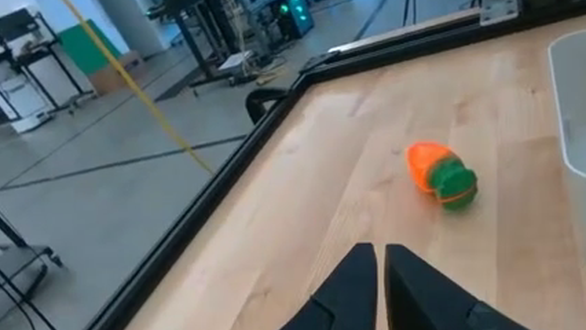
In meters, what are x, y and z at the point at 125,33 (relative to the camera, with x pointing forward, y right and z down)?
(5.386, -1.876, -1.488)

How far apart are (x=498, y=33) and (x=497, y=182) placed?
33.0 centimetres

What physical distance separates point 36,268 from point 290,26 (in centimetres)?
273.9

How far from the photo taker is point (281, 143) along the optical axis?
583mm

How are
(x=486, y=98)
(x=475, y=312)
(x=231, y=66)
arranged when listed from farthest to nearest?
(x=231, y=66)
(x=486, y=98)
(x=475, y=312)

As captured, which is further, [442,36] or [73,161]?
[73,161]

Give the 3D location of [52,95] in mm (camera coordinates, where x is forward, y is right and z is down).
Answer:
(5401, -2692, -777)

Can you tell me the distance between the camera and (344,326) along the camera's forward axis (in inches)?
2.51

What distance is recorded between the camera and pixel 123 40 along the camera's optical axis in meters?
5.441

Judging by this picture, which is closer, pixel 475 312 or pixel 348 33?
pixel 475 312

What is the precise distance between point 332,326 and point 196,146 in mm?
3129

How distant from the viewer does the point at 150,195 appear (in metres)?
2.737

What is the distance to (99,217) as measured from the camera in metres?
2.773

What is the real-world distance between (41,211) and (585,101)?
11.939 feet

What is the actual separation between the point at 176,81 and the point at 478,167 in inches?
169.16

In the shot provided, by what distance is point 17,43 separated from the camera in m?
5.114

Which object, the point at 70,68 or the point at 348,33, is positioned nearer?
the point at 348,33

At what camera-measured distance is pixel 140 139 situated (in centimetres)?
385.3

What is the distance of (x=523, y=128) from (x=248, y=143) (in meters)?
0.337

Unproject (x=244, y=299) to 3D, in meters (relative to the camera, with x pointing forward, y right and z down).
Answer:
(0.353, -0.038, 0.106)

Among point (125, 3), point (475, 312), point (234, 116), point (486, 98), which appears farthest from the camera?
point (125, 3)

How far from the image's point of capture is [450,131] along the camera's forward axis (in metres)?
0.432

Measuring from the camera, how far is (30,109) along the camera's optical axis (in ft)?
17.438
